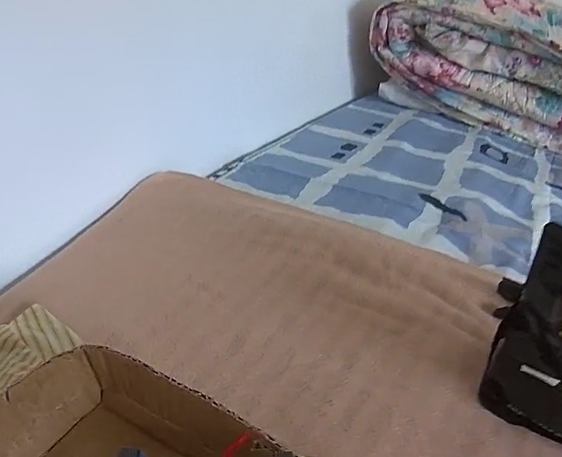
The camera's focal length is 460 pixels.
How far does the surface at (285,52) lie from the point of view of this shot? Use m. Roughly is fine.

0.77

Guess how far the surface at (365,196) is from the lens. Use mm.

600

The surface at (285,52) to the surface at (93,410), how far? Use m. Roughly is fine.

0.67

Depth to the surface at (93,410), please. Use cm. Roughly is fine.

27

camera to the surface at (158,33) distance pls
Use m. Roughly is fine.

0.52

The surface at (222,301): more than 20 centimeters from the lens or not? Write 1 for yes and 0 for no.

1

